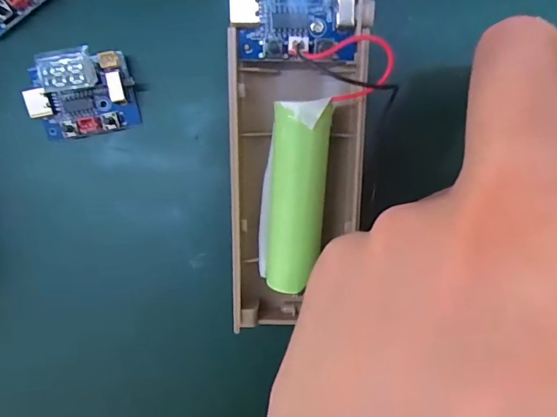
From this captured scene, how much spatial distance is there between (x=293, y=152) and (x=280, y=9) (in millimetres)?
35

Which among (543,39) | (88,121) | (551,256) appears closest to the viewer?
(551,256)

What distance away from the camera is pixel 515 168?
0.078 metres

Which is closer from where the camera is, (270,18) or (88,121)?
(270,18)

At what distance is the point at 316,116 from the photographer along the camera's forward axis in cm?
10.4

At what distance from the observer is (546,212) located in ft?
0.237

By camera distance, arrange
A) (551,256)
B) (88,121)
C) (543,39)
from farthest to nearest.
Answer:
(88,121) → (543,39) → (551,256)

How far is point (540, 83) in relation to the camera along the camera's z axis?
0.279 feet

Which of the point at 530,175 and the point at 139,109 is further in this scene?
the point at 139,109

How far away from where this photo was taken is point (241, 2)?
4.10 inches

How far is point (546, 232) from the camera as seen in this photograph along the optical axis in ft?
0.233

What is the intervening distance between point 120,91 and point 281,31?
51mm

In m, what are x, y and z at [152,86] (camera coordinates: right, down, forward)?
(-0.039, -0.038, 0.135)

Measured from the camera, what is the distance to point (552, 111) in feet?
0.273

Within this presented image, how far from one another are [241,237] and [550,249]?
7.3cm

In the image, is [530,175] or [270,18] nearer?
[530,175]

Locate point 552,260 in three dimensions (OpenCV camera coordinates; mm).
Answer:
(43, 8, 68)

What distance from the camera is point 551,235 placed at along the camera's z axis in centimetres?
7.0

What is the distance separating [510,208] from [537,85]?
0.028 meters

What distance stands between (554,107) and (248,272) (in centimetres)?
8.2

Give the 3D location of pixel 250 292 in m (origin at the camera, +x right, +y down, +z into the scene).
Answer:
(-0.008, 0.024, 0.123)

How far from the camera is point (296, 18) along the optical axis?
0.349 feet
